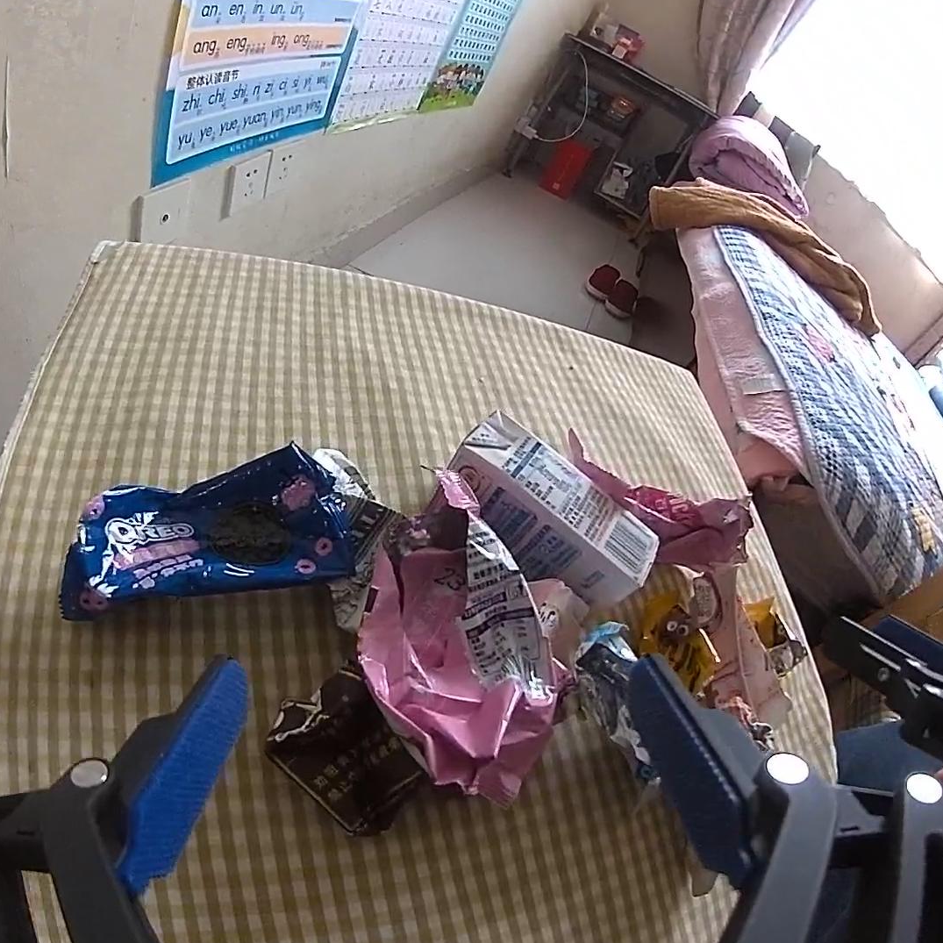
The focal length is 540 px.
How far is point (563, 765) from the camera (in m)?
0.24
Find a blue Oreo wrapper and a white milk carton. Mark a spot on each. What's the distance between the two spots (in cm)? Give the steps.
Blue Oreo wrapper: at (266, 525), depth ~ 22.3 cm
White milk carton: at (558, 525), depth ~ 25.3 cm
Difference in the image plane ~ 13.0 cm
Depth difference = 25.3 - 22.3 = 3.0 cm
Distance = sqrt(difference in the image plane**2 + depth difference**2) = sqrt(13.0**2 + 3.0**2) = 13.3 cm
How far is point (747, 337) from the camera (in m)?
0.66
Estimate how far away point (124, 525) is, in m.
0.19
